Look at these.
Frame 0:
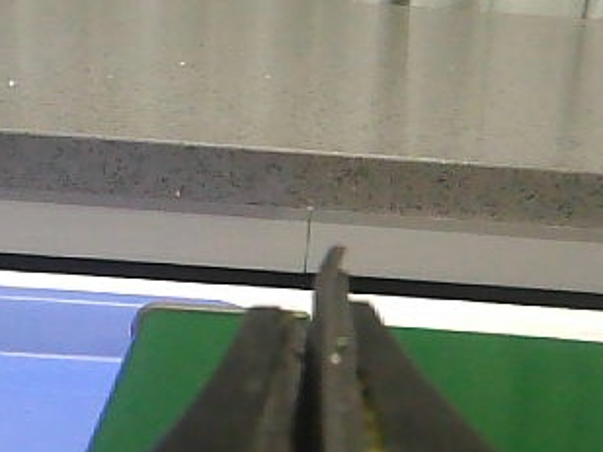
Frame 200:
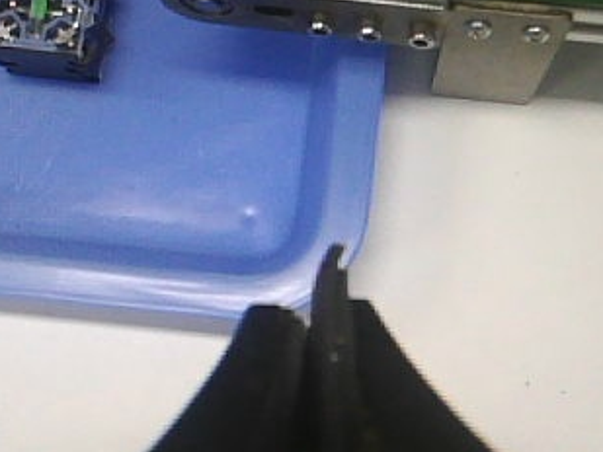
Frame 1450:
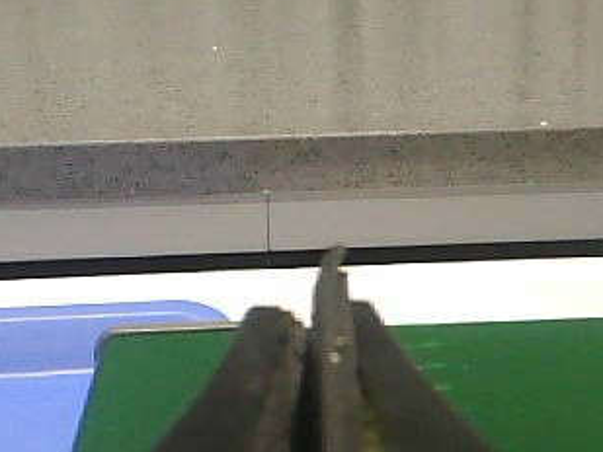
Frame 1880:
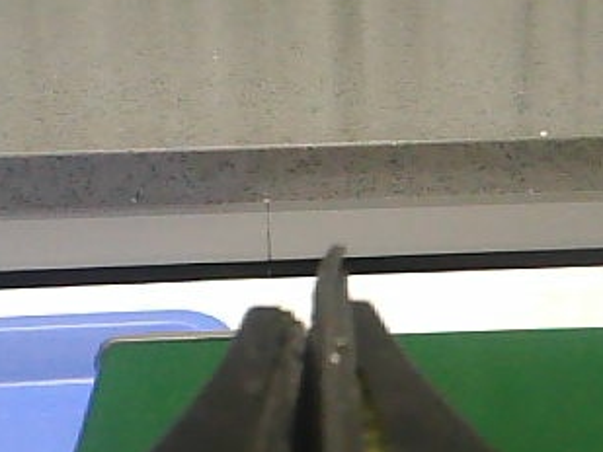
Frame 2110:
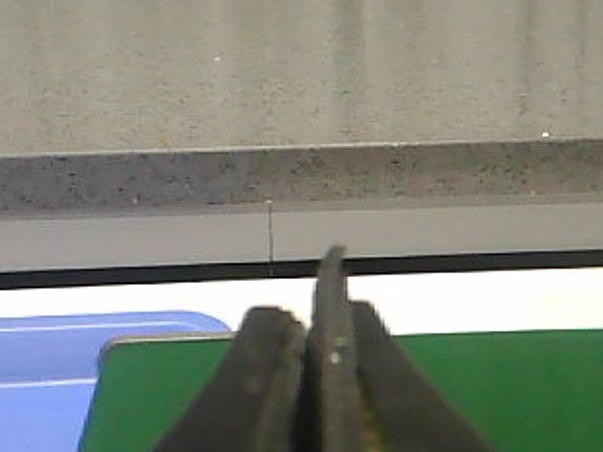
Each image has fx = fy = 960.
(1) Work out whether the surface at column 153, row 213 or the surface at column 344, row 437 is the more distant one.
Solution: The surface at column 153, row 213 is the more distant one.
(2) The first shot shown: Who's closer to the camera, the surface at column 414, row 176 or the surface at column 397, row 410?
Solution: the surface at column 397, row 410
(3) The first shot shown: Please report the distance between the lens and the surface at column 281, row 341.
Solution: I'd say 10 cm.
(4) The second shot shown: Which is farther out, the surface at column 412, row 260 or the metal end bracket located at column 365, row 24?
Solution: The surface at column 412, row 260 sits farther back.
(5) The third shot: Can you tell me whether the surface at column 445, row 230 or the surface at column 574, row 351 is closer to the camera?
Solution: the surface at column 574, row 351
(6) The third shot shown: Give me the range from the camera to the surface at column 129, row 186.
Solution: I'd say 59 cm.
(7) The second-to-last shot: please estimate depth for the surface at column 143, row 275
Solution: I'd say 63 cm.
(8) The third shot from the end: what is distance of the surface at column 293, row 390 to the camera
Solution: 9 cm or so.
